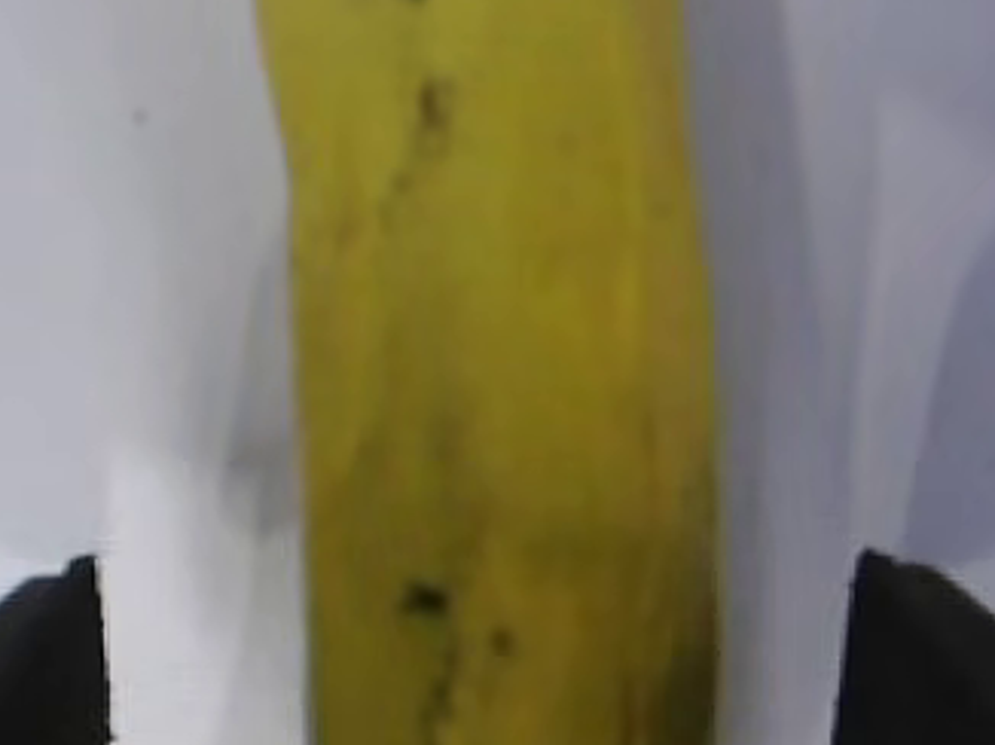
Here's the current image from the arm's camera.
sideways offset of the banana @ (492,447) from fingertips	Right 0.2 centimeters.
required vertical gripper shift to the banana @ (492,447), wrist frame	Up 2.3 centimeters.
distance camera to the banana @ (492,447)	10.7 centimeters.
